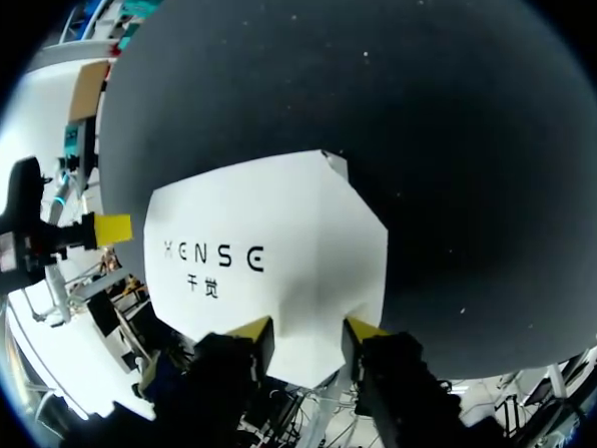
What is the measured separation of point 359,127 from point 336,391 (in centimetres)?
113.6

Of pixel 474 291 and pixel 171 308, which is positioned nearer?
pixel 474 291

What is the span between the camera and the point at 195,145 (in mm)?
199

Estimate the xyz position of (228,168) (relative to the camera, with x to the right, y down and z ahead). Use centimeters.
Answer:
(-4.9, -4.0, 14.0)

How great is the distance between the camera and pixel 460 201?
0.360 feet

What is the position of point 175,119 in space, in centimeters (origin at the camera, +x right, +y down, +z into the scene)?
(-15.4, -13.3, 20.7)

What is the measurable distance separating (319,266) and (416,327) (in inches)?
4.48

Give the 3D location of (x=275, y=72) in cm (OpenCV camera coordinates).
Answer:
(-2.0, -12.7, 14.2)

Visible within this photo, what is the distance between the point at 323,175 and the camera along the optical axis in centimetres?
11.0

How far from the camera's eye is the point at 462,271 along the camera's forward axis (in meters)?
0.117

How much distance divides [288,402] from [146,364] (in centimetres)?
191.4

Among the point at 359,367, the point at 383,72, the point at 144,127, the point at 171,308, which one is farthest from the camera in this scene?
the point at 144,127

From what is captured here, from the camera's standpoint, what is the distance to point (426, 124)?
4.26 inches

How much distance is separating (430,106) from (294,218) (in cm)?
11.8

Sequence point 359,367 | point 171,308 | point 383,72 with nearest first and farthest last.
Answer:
point 359,367 < point 383,72 < point 171,308

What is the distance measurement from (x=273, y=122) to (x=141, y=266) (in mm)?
427

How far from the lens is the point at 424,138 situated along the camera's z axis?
112 mm

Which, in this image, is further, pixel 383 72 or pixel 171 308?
pixel 171 308

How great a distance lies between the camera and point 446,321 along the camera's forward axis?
0.129 m

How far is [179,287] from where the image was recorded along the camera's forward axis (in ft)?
0.581

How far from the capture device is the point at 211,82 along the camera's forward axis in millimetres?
171

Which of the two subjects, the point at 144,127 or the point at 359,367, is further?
the point at 144,127

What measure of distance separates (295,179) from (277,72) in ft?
0.348
